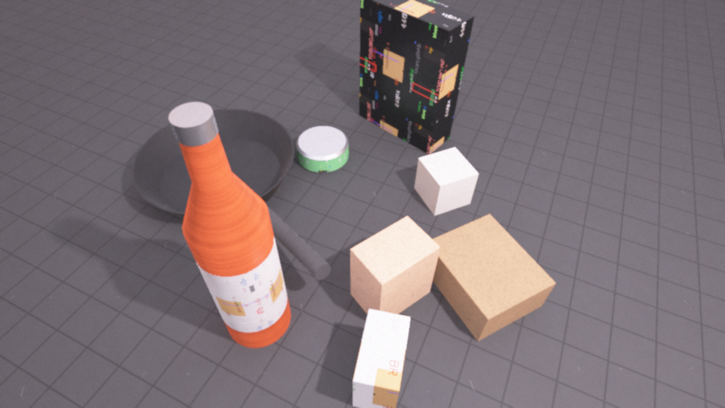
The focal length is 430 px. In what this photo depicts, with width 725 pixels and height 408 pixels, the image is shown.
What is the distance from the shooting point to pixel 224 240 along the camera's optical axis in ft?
1.192

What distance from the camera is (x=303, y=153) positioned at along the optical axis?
686mm

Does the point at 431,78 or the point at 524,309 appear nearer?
the point at 524,309

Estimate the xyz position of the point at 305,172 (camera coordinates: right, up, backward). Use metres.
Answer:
(-0.093, 0.052, -0.706)

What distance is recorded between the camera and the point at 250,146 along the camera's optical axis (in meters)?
0.741

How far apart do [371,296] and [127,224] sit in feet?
1.252

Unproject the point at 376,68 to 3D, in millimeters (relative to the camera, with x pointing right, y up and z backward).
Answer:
(23, 221, -710)

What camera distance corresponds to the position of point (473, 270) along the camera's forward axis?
51.6cm

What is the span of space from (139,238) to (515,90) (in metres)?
0.729

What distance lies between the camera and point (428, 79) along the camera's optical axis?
64.8 centimetres

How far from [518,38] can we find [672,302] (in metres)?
0.695

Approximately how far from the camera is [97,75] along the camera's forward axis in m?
0.890

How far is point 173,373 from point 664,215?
27.78 inches

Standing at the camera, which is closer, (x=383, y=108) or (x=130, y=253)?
(x=130, y=253)

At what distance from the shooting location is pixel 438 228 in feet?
2.065

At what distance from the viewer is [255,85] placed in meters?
0.873

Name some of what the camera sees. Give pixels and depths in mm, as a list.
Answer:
- box (412,67): 656 mm
- block (445,180): 607 mm
- can (322,149): 691 mm

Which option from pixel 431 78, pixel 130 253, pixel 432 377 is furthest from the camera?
pixel 431 78
